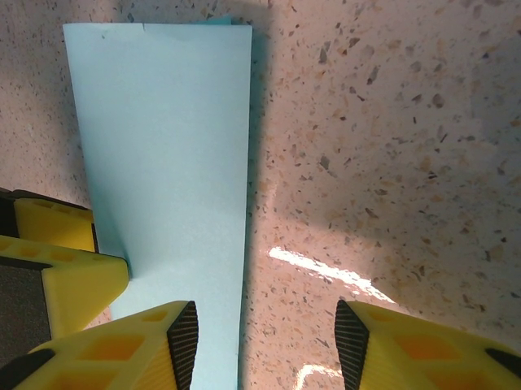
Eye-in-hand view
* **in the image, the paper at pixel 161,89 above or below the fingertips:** above
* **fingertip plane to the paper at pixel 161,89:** 5.8 cm
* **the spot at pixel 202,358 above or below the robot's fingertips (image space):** below
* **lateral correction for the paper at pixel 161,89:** left
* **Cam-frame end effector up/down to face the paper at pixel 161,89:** up
